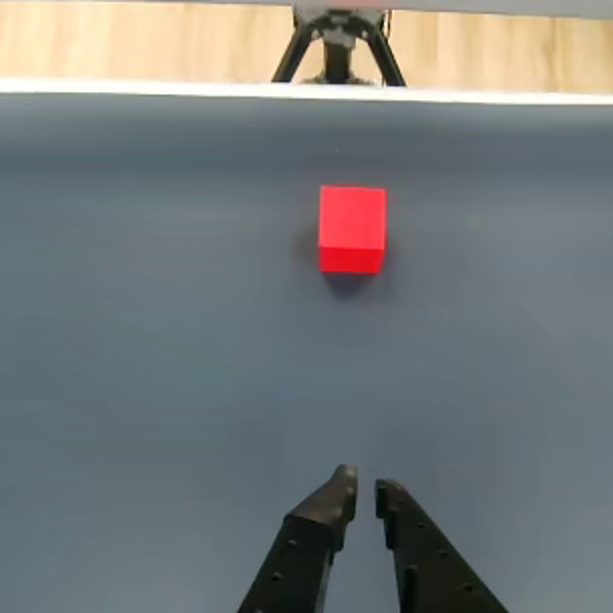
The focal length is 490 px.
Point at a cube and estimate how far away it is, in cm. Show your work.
Pixel: (350, 228)
Edges: (352, 185), (352, 274)
Span in the image = 274 − 185 = 89 px
True span ≈ 4.0 cm
Distance = focal length × true span ÷ span in the image = 490 × 4.0 ÷ 89 = 22.0 cm
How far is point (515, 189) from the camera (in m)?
0.255
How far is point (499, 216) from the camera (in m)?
0.252
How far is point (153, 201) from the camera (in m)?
0.246
